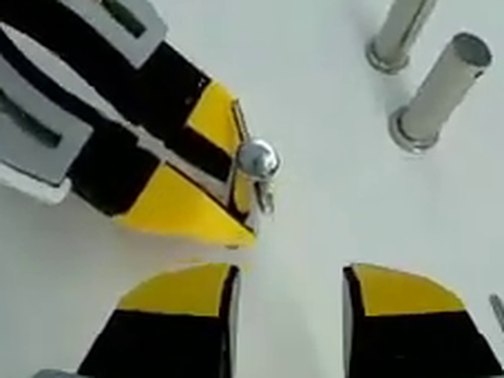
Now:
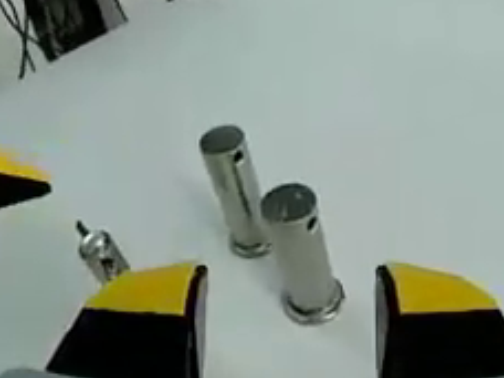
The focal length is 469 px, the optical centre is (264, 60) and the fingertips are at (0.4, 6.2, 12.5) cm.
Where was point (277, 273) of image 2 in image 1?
[406, 95]
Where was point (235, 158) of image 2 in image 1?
out of view
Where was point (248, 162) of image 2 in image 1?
out of view
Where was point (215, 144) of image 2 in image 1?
out of view
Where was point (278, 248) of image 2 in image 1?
[429, 79]
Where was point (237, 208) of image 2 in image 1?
[403, 24]
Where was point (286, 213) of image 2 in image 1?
[470, 56]
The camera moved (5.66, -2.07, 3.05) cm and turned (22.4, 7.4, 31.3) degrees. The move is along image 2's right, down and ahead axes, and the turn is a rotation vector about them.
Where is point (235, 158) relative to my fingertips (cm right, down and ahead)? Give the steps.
Same point in image 1: out of view, so can't triangulate
Estimated depth ≈ 18.5 cm
Right of the camera = (x - centre x) × depth / focal length = (235 - 264) × 18.5 / 469 = -1.1 cm
Down from the camera = (y - centre y) × depth / focal length = (158 - 60) × 18.5 / 469 = 3.9 cm
Offset = (right, down, depth) - fingertips = (-1.1, 3.9, 18.5) - (0.4, 6.2, 12.5) = (-1.5, -2.3, 6.0) cm
Between the fingers? no
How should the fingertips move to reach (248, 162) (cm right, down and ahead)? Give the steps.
Same point in image 1: out of view, so can't triangulate
Estimated depth ≈ 19.0 cm
Right of the camera = (x - centre x) × depth / focal length = (248 - 264) × 19.0 / 469 = -0.6 cm
Down from the camera = (y - centre y) × depth / focal length = (162 - 60) × 19.0 / 469 = 4.1 cm
Offset = (right, down, depth) - fingertips = (-0.6, 4.1, 19.0) - (0.4, 6.2, 12.5) = (-1.0, -2.1, 6.5) cm
Between the fingers? no
